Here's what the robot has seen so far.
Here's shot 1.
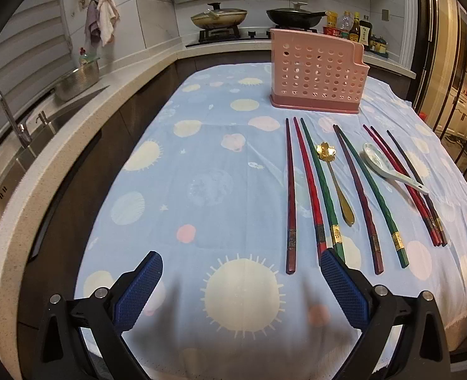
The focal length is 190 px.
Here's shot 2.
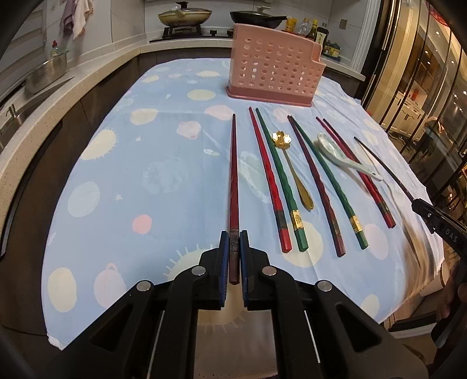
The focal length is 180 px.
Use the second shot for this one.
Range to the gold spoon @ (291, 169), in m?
0.208
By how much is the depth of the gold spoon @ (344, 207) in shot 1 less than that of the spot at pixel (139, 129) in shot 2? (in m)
0.043
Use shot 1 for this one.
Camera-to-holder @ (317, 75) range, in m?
0.267
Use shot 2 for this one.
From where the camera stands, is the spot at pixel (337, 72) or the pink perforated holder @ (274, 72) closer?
pink perforated holder @ (274, 72)
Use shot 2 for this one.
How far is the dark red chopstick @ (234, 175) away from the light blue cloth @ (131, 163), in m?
0.122
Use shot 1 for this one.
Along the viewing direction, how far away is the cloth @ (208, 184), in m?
0.218
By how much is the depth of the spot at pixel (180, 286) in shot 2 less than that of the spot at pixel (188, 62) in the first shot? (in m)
0.680
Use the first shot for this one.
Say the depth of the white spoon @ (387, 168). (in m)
0.204
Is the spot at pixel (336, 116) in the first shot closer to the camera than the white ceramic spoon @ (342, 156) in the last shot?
No
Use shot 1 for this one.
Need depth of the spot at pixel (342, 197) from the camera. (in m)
0.189
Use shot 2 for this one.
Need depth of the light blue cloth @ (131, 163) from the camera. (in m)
0.186
